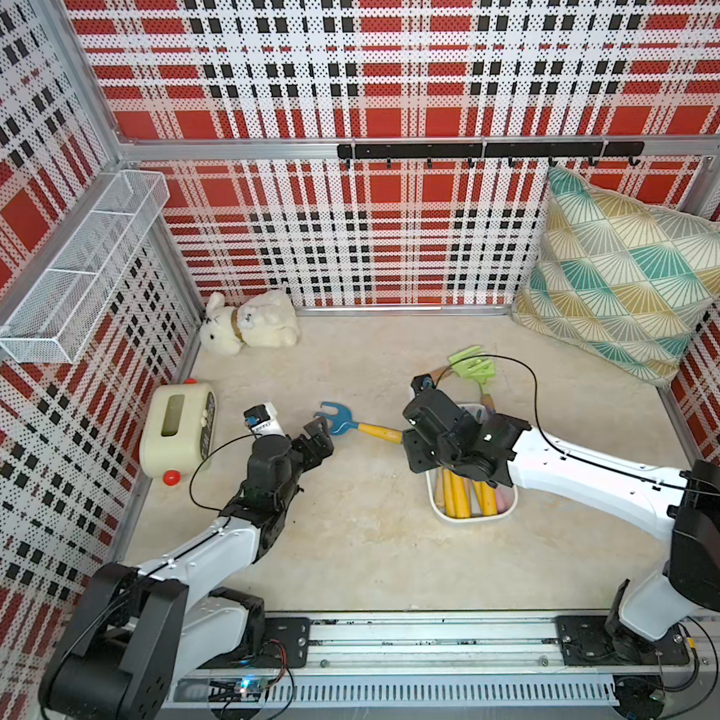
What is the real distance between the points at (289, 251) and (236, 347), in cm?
27.2
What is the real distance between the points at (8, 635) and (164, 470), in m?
0.306
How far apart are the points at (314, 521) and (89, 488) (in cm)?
41.4
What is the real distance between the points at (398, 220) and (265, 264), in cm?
36.2
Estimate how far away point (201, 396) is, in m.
0.954
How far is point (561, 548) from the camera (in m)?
0.857
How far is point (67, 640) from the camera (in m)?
0.418
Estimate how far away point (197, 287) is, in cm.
122.8
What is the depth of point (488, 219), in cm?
108.8
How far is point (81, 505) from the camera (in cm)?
82.2
